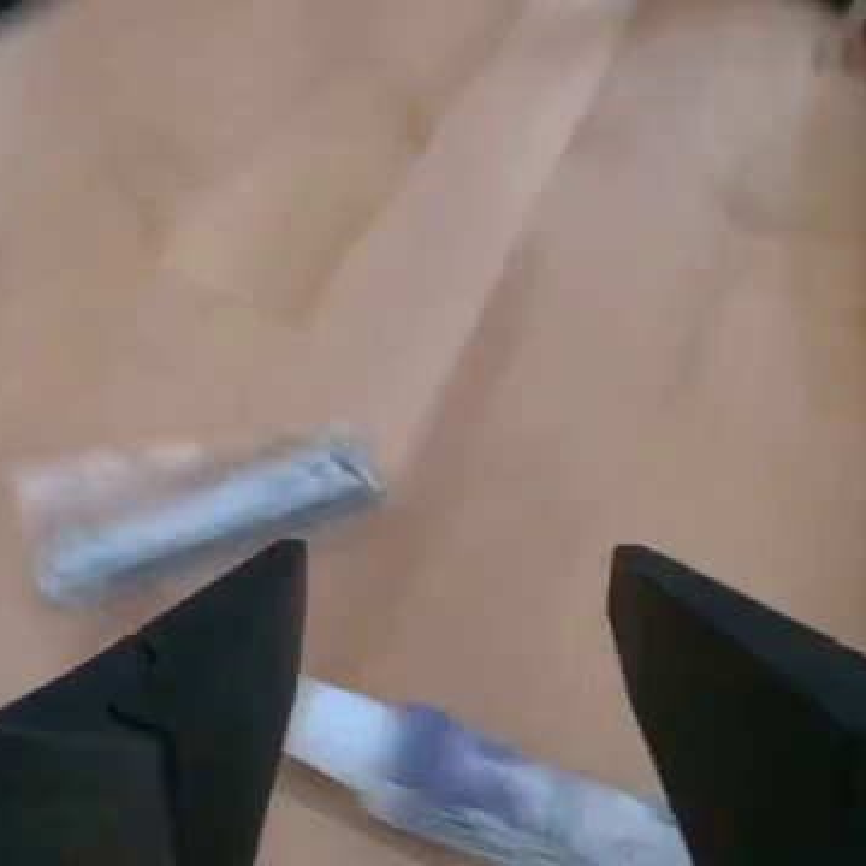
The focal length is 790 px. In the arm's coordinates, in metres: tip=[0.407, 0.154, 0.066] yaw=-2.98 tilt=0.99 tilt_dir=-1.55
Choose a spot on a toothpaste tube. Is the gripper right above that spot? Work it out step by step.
Toothpaste tube: at (446, 783)
Where the gripper would land: (390, 698)
Offset right in the picture ~ 0.010 m
Offset up in the picture ~ -0.017 m
Picture right, in the arm's axes = (cos(yaw), sin(yaw)) = (cos(-2.98), sin(-2.98)) = (-0.987, -0.161)
Picture up, in the arm's axes = (-sin(yaw), cos(yaw)) = (0.161, -0.987)
Move = offset right * picture right + offset up * picture up = 0.010 * (-0.987, -0.161) + (-0.017) * (0.161, -0.987) = (-0.013, 0.015) m
Goal = tip + move = (0.407, 0.154) + (-0.013, 0.015) = (0.394, 0.169) m
Length of the move = sqrt((-0.013)**2 + 0.015**2) = 0.01985 m
Lined up (within 0.02 m)? 0.01985 < 0.02, so yes
